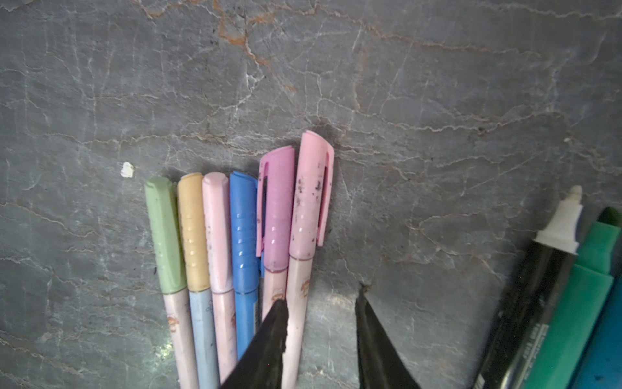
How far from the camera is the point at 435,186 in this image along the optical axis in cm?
10.9

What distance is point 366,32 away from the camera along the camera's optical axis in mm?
106

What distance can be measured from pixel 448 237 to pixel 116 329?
204 mm

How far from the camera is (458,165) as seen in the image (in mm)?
107

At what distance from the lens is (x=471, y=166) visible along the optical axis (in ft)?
0.350

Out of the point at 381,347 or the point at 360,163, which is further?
the point at 360,163

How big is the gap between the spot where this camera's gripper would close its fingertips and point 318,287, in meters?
0.026

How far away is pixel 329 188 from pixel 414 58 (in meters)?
0.070

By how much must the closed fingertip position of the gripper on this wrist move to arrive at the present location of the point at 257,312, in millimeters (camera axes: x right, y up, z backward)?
(-32, -13, -25)

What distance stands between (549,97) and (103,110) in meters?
0.230

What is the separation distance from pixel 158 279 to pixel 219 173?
75mm

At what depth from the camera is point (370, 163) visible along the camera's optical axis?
0.365 feet

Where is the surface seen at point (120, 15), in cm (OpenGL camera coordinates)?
(-10.8, 8.6, -11.9)

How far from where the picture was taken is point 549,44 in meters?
0.098

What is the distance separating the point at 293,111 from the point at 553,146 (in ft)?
0.407

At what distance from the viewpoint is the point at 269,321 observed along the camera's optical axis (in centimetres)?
7.8

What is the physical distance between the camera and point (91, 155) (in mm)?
129

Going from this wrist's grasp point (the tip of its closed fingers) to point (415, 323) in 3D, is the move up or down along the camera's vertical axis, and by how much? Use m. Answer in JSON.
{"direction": "down", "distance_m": 0.017}

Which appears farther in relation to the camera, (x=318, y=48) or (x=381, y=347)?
(x=318, y=48)

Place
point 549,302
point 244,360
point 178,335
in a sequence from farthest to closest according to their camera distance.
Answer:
point 178,335
point 549,302
point 244,360

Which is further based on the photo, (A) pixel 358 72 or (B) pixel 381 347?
(A) pixel 358 72

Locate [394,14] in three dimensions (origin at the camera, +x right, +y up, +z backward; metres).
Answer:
(0.035, 0.076, -0.104)

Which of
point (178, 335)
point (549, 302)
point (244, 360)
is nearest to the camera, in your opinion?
point (244, 360)

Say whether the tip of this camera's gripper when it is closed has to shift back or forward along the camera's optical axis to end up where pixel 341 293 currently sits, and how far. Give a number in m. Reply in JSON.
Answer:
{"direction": "forward", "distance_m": 0.025}

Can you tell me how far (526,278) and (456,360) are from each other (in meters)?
0.055

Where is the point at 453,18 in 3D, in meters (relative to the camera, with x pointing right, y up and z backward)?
(0.062, 0.072, -0.102)

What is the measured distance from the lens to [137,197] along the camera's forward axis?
0.420ft
